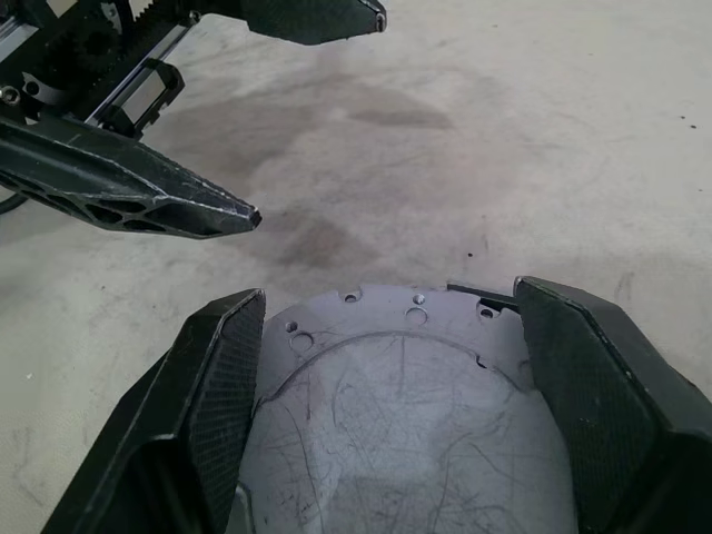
The direct distance between the surface at column 81, row 269 and the lid at pixel column 405, row 416 works out to 13.0 cm.
The direct distance between the surface at column 521, row 317 and the surface at column 611, row 270 works out to 4.5 cm.
The direct distance between the surface at column 437, row 68 and the surface at column 298, row 227 works out to 10.8 cm.
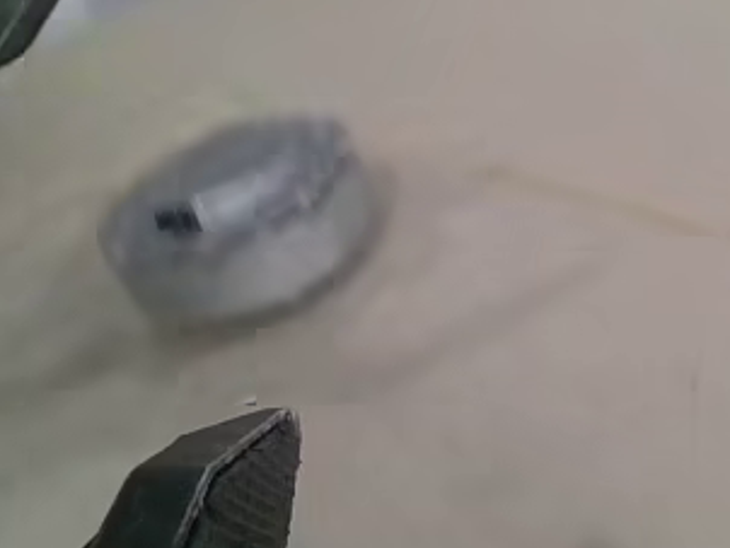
The direct distance between the surface at column 354, row 225 and the flat round grey-silver lid at pixel column 240, row 220 works out to 3.9 cm.
The direct distance between the surface at column 51, row 298 and the surface at column 397, row 348 works out to 16.2 cm.
The direct distance between the surface at column 194, row 462 and the surface at column 525, row 389 works out to 16.0 cm.
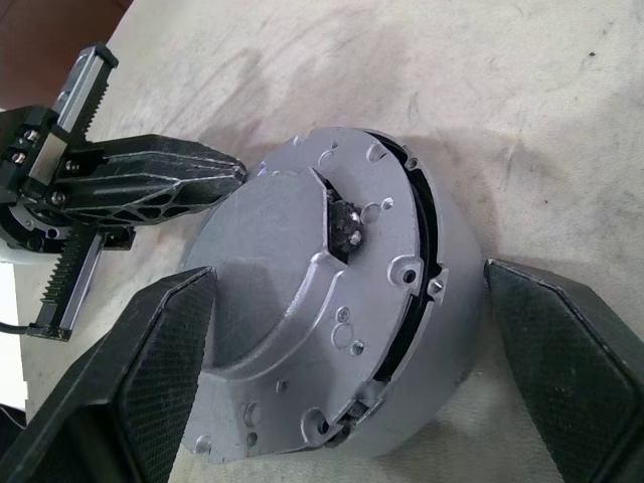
The direct distance between the lid at pixel column 302, row 333 and the surface at column 396, row 171 works out to 4.3 cm.
The direct distance between the surface at column 585, row 234 and the surface at column 367, row 213 works out to 5.2 cm.
The direct distance between the surface at column 614, row 66 and the surface at column 231, row 399 works out to 13.1 cm.
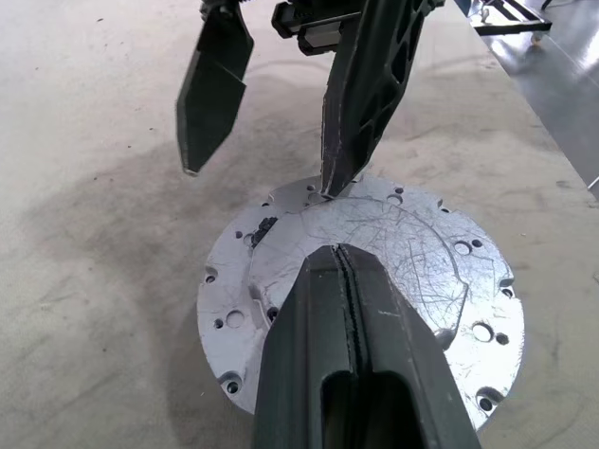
The direct distance between the lid at pixel column 412, row 273 and the surface at column 553, row 277 works out to 9.4 cm.
The direct distance between the surface at column 69, row 325 and the surface at column 70, row 295 works out to 1.5 cm.
The direct distance between the surface at column 198, row 124 and the surface at column 67, row 105 works out to 17.4 cm.
